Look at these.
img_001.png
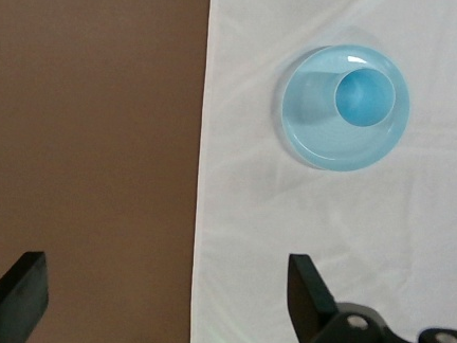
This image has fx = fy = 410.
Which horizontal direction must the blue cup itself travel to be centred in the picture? left
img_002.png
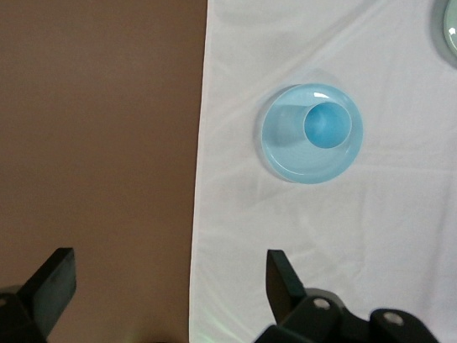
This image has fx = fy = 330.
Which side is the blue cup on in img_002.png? right
